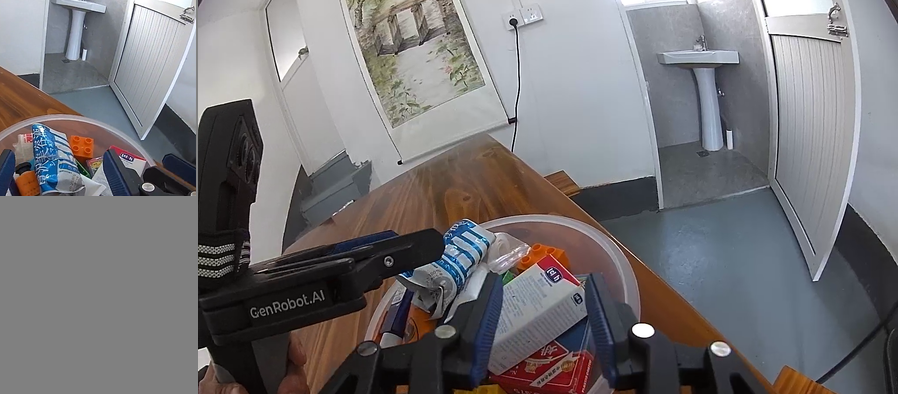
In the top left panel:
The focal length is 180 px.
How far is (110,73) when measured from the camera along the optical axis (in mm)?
1882

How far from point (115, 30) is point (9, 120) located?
5.599 ft

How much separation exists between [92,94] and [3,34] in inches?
39.48

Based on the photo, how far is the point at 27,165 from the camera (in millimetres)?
145

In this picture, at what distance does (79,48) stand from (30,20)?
1190 mm

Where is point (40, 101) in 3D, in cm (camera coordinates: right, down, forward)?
(-10.2, 0.7, 30.3)

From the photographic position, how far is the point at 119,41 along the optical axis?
167.3 centimetres

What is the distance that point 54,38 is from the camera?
2.149m

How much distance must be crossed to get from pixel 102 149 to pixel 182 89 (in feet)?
4.196

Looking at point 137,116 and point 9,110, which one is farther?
point 137,116

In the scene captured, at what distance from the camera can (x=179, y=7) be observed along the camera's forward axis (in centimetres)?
92.0

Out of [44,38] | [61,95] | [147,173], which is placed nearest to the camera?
[147,173]

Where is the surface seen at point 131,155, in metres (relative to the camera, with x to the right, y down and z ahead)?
(0.040, 0.064, 0.191)

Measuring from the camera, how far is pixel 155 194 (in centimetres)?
7.3

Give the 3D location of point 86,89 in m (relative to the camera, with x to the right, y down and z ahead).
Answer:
(-0.113, -0.082, 1.773)

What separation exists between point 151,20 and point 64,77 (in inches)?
42.66

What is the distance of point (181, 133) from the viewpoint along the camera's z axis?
1.352m

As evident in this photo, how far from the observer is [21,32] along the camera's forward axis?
1.089 m

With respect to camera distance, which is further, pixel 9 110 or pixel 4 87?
pixel 4 87

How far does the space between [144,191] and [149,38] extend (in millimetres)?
1338

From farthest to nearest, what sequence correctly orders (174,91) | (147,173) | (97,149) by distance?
(174,91) > (97,149) > (147,173)

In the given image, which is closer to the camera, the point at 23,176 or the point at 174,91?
the point at 23,176

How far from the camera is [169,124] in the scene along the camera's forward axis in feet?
4.768
